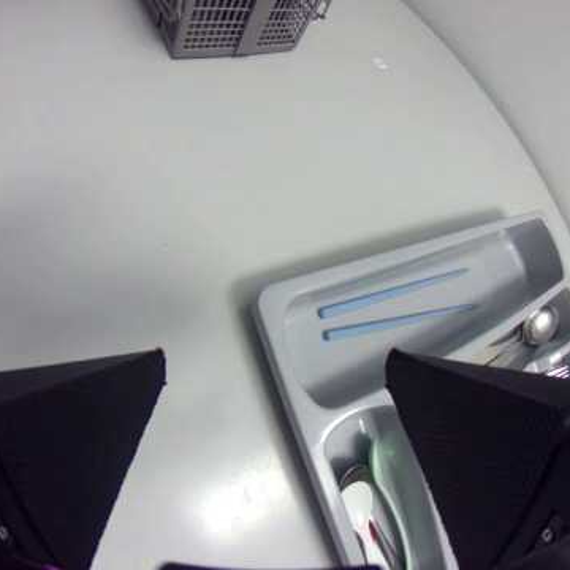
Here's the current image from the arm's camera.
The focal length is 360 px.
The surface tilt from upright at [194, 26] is 2°.
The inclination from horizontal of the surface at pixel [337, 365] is 0°.
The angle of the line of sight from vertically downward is 27°.
